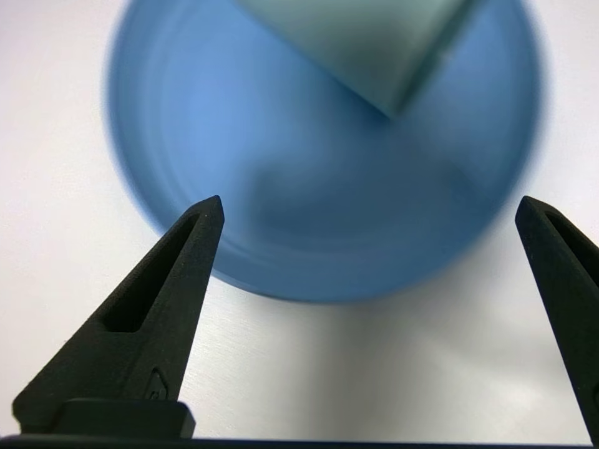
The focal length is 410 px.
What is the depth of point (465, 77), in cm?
20.4
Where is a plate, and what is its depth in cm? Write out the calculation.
Location: (364, 194)
Opposite edges: (115, 150), (530, 150)
Size in the image = 530 - 115 = 415 px
True size ≈ 18.9 cm
Distance = focal length * true size / size in the image = 410 * 18.9 / 415 = 18.7 cm
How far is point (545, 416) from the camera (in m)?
0.189
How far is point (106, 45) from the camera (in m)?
0.218
